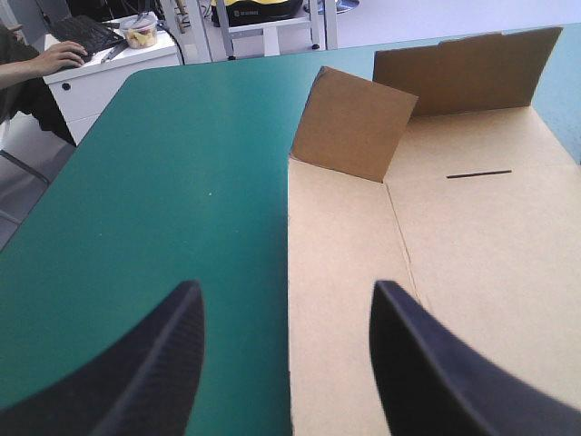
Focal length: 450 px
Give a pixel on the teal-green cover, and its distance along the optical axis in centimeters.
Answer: (182, 182), 48 centimeters
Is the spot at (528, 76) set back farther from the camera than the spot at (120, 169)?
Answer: No.
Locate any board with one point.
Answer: (473, 264)
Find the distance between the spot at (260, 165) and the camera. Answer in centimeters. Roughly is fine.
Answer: ~49 centimeters.
